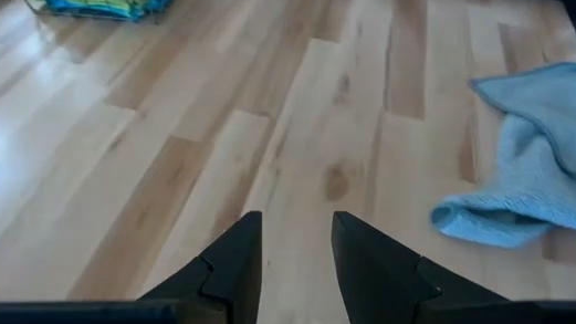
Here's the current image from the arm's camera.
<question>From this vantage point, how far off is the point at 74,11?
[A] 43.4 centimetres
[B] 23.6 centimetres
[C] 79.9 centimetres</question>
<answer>[A] 43.4 centimetres</answer>
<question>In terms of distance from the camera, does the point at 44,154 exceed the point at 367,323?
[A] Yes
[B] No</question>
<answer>[A] Yes</answer>
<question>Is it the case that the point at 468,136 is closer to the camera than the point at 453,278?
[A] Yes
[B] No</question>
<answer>[B] No</answer>
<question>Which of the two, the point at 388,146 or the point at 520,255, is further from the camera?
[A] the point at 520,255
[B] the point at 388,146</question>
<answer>[B] the point at 388,146</answer>
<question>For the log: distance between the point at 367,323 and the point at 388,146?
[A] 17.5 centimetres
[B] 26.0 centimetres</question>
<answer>[B] 26.0 centimetres</answer>
